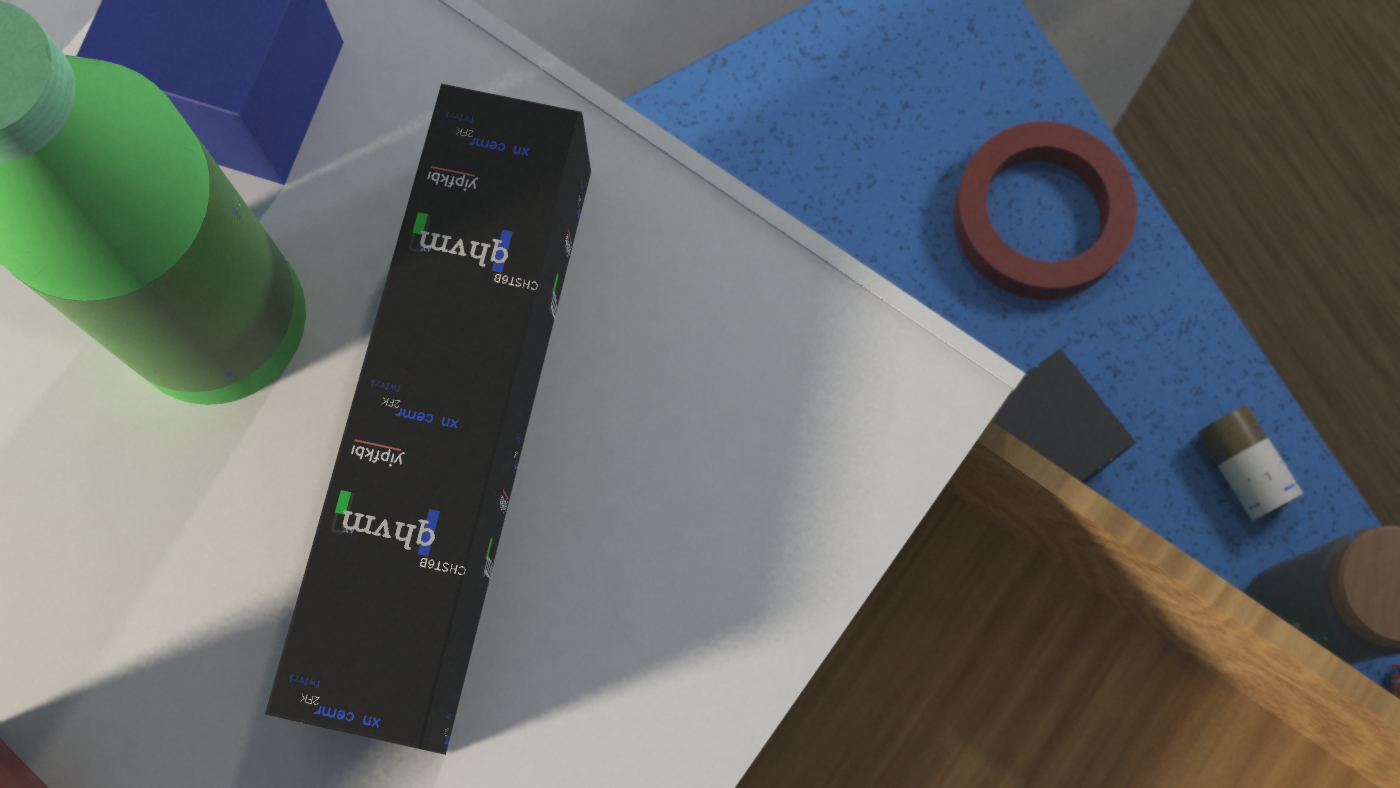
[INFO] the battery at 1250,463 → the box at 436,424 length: 0.640 m
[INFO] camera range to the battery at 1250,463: 0.927 m
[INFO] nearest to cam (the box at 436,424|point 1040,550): The box at 436,424
